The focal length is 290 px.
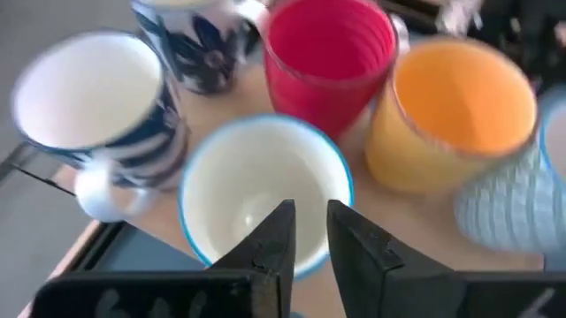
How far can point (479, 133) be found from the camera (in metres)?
0.208

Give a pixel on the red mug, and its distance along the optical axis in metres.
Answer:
(329,57), 0.238 metres

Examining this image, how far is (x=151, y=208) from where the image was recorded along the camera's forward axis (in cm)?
24.3

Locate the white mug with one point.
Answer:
(264, 199)

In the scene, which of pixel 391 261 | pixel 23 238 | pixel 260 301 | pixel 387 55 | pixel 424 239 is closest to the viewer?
pixel 260 301

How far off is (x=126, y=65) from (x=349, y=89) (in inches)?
5.29

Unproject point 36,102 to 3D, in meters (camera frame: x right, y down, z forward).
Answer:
(-0.139, -0.034, 0.159)

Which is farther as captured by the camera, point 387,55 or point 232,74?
point 232,74

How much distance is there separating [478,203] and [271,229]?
0.641 ft

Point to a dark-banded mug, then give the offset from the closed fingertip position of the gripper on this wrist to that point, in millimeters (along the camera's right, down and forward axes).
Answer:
[101, 115], offset (-112, -45, 47)

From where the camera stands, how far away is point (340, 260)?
0.086 m

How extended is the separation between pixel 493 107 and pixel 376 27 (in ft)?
0.316

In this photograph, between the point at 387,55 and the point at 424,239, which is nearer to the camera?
the point at 387,55

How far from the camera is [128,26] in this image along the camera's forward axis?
1.865 m

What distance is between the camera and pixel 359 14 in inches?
7.98

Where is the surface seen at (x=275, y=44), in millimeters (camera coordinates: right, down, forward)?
(-7, -82, 199)

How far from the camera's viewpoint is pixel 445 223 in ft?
0.784

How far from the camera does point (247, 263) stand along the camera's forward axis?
60mm

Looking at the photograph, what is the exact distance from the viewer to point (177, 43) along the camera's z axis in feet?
0.694

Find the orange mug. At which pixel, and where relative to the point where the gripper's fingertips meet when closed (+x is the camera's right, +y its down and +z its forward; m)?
(455, 119), offset (0.123, -0.052, 0.112)

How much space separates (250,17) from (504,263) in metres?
0.270
